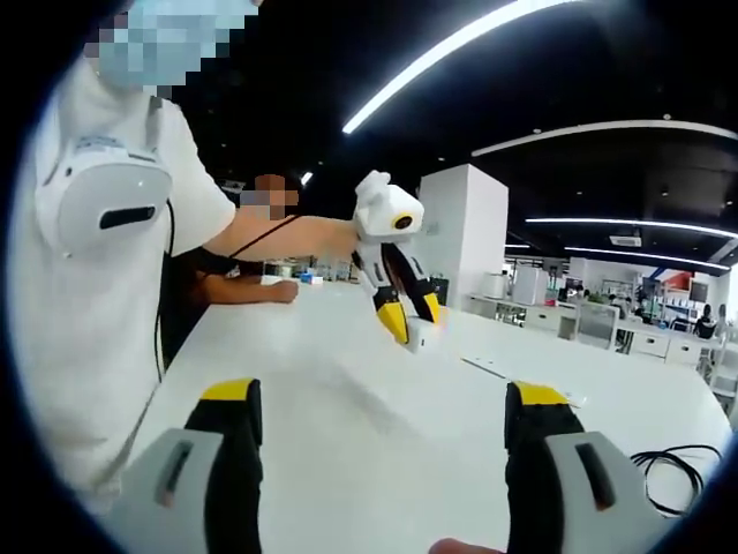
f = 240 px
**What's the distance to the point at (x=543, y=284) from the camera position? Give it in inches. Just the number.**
87.9

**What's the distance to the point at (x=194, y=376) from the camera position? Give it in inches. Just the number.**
9.7

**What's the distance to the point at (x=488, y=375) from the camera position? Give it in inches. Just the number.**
17.1

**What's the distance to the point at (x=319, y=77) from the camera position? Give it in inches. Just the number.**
72.7

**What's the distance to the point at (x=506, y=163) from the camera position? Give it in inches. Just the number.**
115.8

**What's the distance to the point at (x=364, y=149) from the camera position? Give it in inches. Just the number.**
132.3

